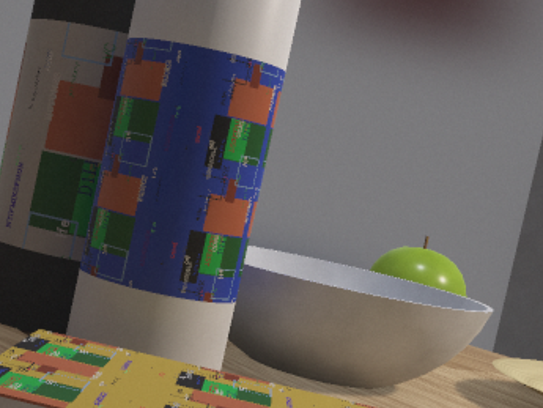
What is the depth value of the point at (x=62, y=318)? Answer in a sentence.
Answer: It's roughly 53.6 cm from the lens.
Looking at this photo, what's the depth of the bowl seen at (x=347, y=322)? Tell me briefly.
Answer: Maybe 54.1 cm.
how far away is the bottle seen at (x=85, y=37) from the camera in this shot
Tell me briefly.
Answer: Approximately 53.1 cm.
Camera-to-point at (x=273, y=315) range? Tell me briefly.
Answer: Estimated at 55.1 cm.
